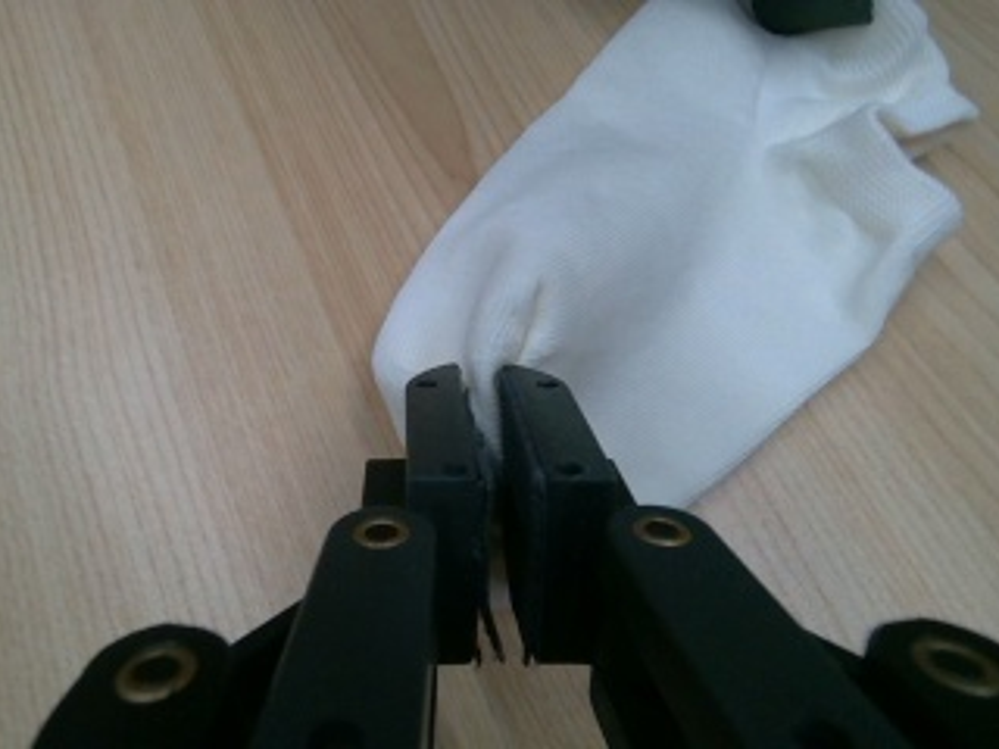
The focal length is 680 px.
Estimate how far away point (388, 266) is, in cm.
13.6
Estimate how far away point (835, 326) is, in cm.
11.7
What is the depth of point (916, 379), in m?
0.130
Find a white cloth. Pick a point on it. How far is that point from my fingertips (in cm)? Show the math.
Where the fingertips would meet: pixel (480, 413), depth ≈ 11.2 cm
White cloth: pixel (672, 257), depth ≈ 12.0 cm
Forward = object depth - fingertip depth = 12.0 - 11.2 = 0.8 cm
Right of the fingertips ≈ 3.5 cm
Down from the fingertips ≈ -2.7 cm
Total distance = √(forward² + right² + down²) = √(0.8² + 3.5² + (-2.7)²) = 4.5 cm
